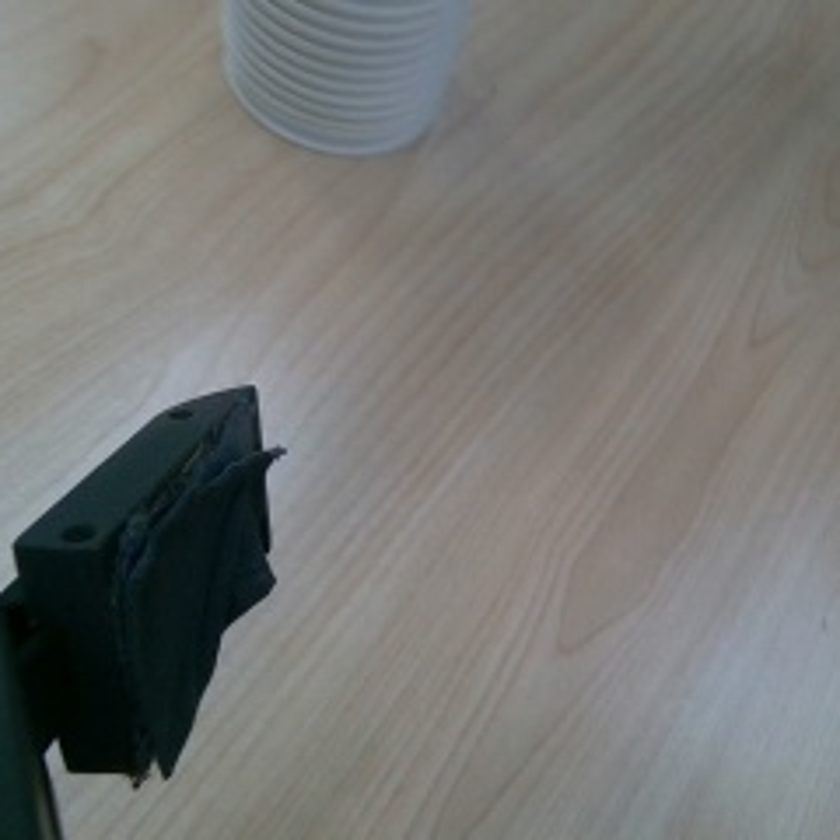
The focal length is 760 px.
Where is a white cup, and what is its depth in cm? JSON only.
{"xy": [341, 64], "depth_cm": 21.1}
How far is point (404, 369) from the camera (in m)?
0.222
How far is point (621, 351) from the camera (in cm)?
24.6
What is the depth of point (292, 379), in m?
0.211
